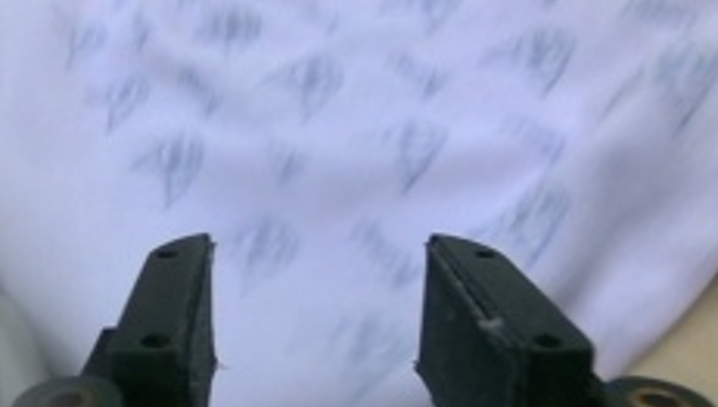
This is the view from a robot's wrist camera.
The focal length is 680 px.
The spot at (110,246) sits 0.220 metres from the camera.
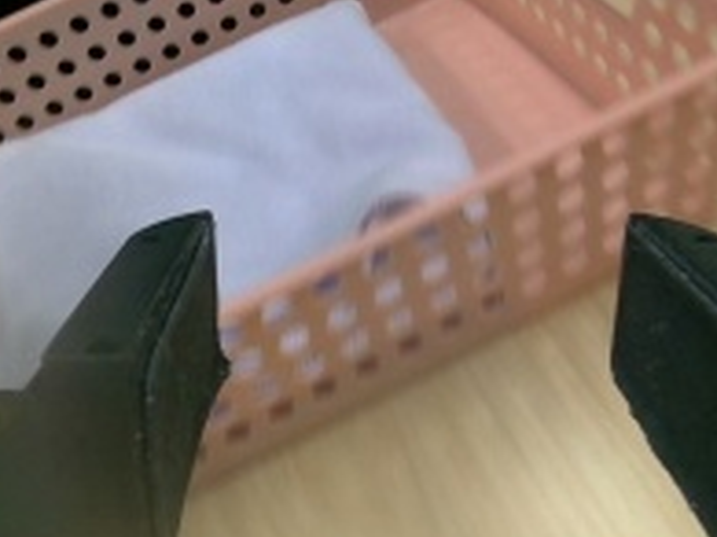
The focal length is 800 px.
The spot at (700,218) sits 0.272 metres from the camera.
